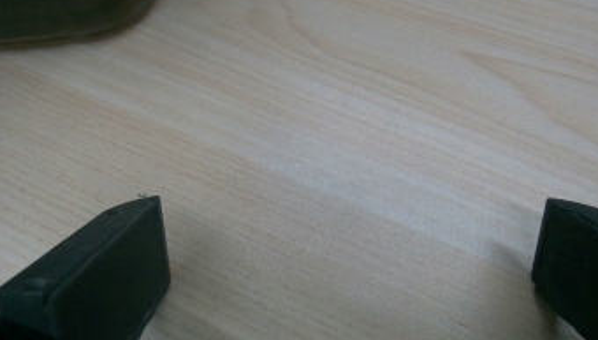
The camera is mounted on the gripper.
Operator: Need to know the nearer one: point x=458, y=326 or point x=153, y=55.
Robot: point x=458, y=326
Operator: Give the range difference of point x=407, y=300 relative to point x=113, y=222.
Robot: 2.3 cm
Operator: Does point x=71, y=252 fall at a range of less than 10 cm from the camera?
Robot: yes
Operator: How far back from the lens is point x=46, y=170?
Robot: 11.9 cm
